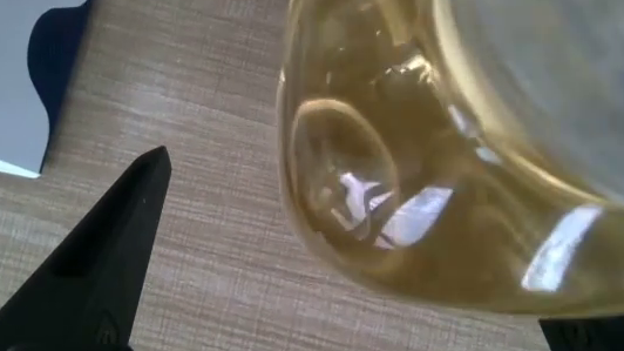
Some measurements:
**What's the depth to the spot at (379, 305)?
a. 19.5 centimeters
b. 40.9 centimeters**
a

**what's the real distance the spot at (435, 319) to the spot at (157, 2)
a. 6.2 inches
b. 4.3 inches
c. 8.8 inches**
c

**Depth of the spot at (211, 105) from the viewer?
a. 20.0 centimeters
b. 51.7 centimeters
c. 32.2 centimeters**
a

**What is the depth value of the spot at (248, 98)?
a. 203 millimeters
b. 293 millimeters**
a

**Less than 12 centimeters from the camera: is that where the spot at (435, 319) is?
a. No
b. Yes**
a

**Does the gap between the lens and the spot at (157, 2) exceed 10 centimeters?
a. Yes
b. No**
a

